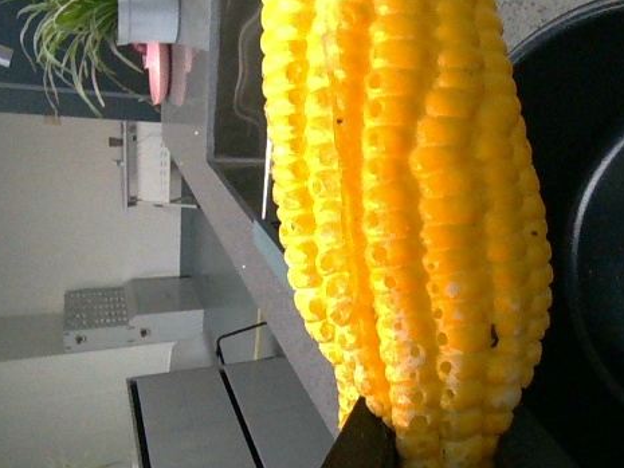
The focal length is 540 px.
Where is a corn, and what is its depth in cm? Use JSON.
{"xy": [415, 228], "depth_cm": 7.7}
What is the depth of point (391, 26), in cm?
7.5
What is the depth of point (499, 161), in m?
0.079
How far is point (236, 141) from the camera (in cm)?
90.9
